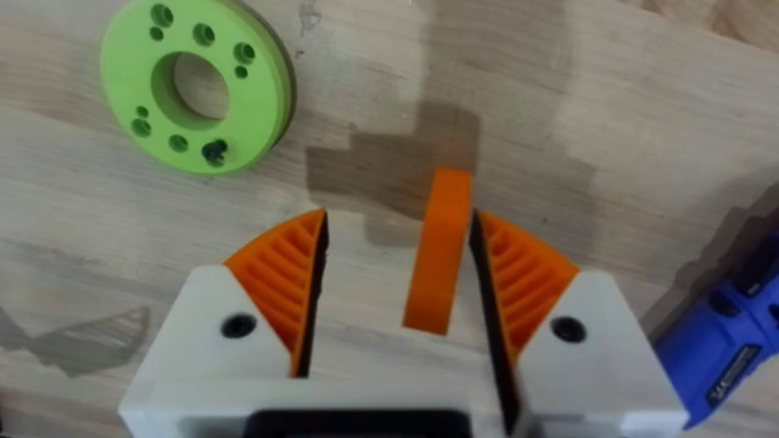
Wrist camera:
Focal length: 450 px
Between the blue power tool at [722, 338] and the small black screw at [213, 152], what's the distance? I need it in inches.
11.6 inches

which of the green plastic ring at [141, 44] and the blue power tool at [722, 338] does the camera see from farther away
The blue power tool

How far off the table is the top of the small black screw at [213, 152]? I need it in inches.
1.2 inches

